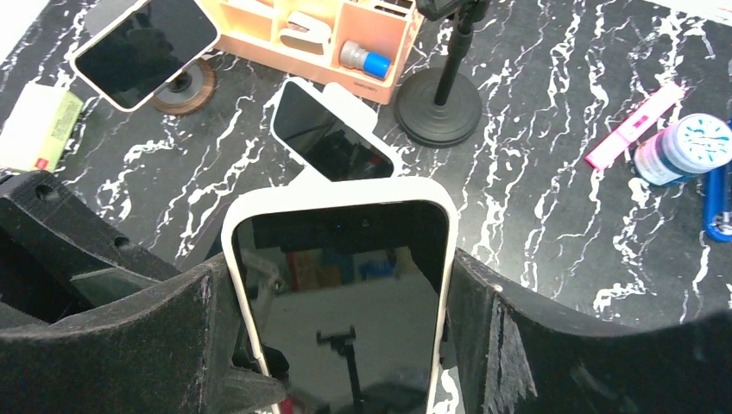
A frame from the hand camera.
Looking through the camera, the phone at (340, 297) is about 0.140 metres away.
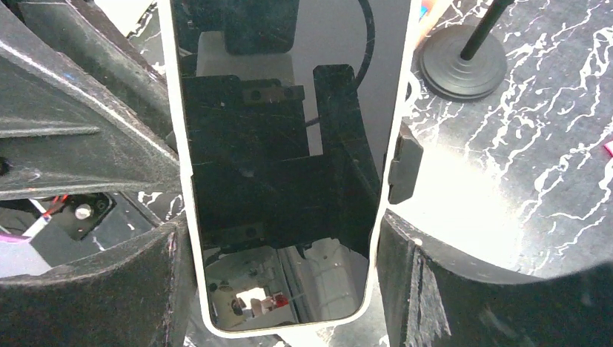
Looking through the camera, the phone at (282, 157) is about 0.109 metres away.
